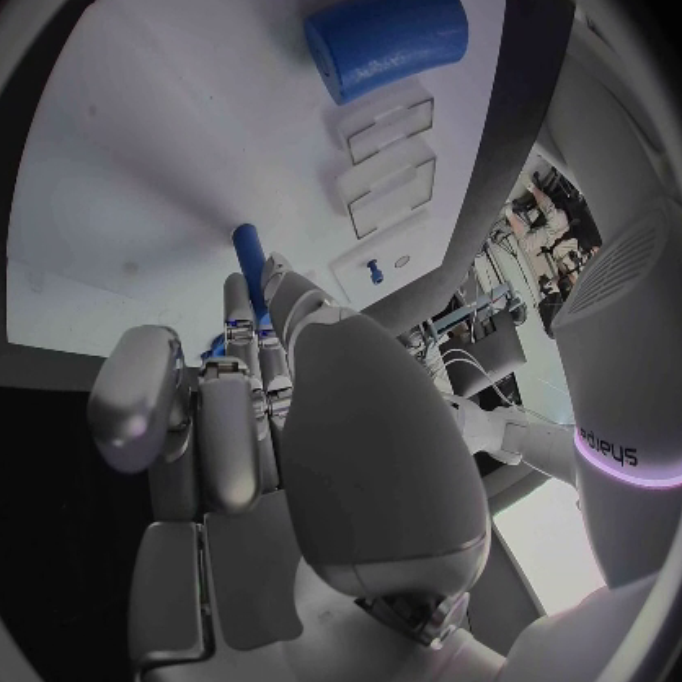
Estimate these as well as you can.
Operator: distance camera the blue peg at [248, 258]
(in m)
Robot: 0.117 metres
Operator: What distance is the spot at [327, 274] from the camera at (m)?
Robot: 0.234 metres
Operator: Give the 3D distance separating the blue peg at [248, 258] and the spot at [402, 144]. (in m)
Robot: 0.110 metres
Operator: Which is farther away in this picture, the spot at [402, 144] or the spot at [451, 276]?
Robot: the spot at [451, 276]
